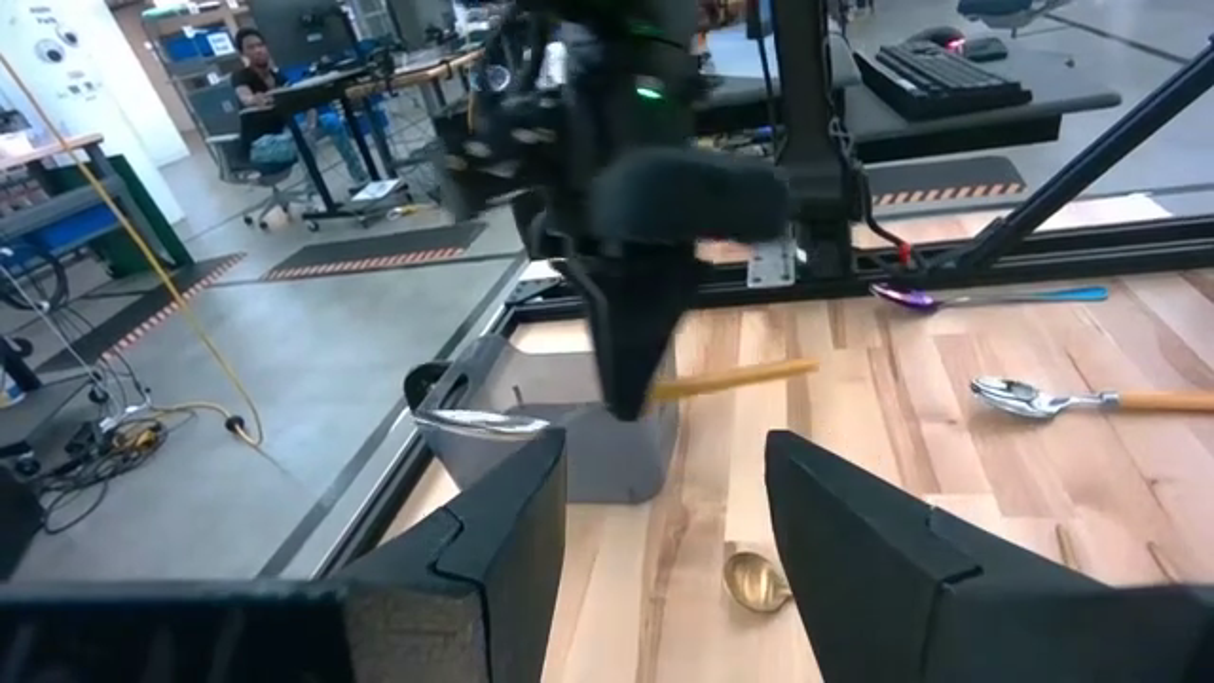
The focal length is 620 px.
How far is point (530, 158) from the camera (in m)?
0.243
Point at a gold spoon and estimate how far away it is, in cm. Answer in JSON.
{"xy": [755, 585], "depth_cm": 38.4}
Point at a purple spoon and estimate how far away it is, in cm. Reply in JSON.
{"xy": [913, 300], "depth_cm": 59.8}
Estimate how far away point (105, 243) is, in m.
3.989
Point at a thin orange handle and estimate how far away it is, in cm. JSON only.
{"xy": [1131, 399], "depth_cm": 43.8}
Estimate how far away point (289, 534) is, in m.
1.827
